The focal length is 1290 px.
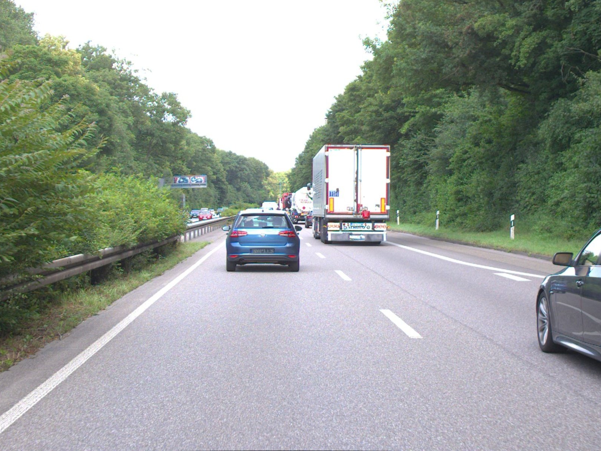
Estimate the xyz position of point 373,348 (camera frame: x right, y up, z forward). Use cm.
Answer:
(79, -131, 1380)

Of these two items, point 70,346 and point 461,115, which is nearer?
point 70,346

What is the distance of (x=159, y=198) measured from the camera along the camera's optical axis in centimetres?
3303

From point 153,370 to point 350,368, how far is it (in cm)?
186

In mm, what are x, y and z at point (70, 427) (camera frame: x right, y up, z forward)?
(-1612, -1408, 9019)

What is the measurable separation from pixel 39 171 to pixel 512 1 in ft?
164

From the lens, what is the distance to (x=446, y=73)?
60.3 m

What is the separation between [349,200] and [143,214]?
916 inches

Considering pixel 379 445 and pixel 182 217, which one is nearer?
pixel 379 445

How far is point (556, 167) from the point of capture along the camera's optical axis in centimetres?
5439

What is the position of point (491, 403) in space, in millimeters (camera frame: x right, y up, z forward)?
(1488, -1382, 10071)

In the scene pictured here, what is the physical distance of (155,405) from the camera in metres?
9.84

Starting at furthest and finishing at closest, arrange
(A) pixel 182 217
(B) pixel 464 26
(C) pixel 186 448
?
(B) pixel 464 26 > (A) pixel 182 217 > (C) pixel 186 448

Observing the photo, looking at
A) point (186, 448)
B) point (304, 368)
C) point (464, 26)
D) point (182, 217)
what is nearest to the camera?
point (186, 448)

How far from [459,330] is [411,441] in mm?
7477

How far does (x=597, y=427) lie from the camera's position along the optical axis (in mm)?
8983

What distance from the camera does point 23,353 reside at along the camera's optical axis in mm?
13043

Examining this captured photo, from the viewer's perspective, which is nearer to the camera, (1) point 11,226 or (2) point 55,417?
(2) point 55,417

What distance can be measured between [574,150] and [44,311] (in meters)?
37.5

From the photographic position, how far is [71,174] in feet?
50.6

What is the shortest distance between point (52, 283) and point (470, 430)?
28.2 feet

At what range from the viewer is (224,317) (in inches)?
693

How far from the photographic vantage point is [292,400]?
1019 centimetres
